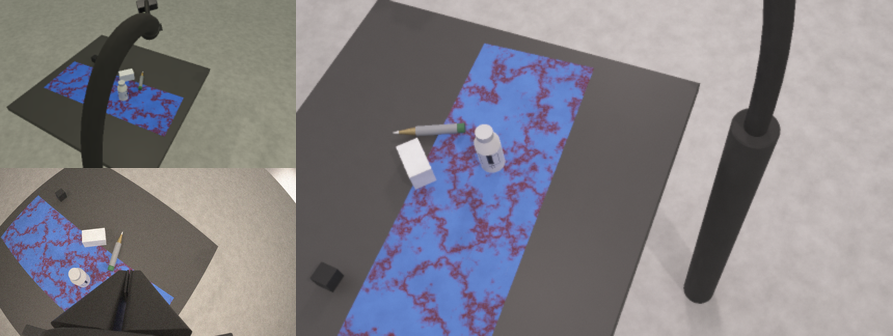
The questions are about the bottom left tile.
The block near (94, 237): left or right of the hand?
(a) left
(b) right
(a)
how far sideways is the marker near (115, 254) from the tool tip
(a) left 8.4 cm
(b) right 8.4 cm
(a)
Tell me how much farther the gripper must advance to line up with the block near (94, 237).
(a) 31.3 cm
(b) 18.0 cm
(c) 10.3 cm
(a)
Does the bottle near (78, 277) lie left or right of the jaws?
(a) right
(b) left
(b)
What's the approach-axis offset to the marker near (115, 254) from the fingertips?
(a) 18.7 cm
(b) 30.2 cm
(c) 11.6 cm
(b)
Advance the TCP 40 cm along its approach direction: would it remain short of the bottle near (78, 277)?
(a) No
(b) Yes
(a)
